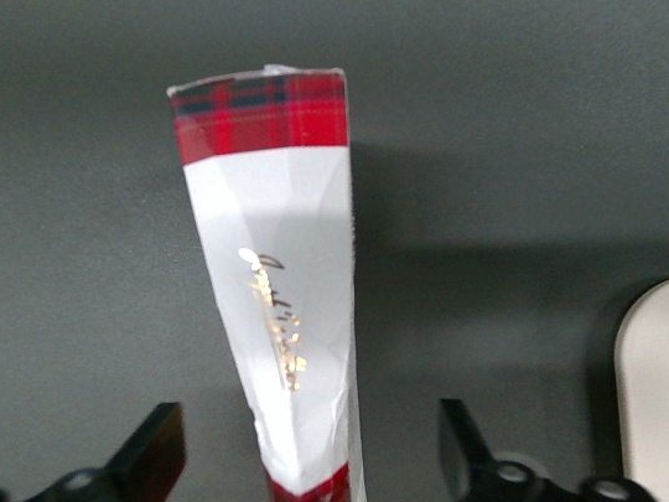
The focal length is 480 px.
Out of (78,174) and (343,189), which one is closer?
(343,189)

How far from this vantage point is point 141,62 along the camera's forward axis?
213 millimetres

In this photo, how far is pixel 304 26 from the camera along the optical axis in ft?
0.69

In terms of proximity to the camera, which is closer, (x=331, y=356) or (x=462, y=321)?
(x=331, y=356)

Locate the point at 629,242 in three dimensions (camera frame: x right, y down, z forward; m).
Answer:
(0.128, -0.004, 0.205)

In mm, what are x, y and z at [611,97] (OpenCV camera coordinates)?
(119, -66, 204)

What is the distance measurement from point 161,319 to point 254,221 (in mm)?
134

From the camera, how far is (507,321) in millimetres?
208

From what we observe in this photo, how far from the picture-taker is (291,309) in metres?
0.10

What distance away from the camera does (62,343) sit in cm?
21.5

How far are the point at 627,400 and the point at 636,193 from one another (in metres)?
0.09

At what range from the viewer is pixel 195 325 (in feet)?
0.70

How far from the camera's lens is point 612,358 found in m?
0.21

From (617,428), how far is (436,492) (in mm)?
84

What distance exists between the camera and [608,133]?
20.5 cm

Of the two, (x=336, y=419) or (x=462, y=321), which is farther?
(x=462, y=321)

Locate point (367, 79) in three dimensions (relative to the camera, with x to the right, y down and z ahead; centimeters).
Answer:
(1.4, -7.4, 20.9)

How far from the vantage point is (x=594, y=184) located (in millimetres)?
205

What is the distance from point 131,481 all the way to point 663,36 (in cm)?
25.6

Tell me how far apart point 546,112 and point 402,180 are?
0.226 ft

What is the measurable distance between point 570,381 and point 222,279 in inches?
6.71
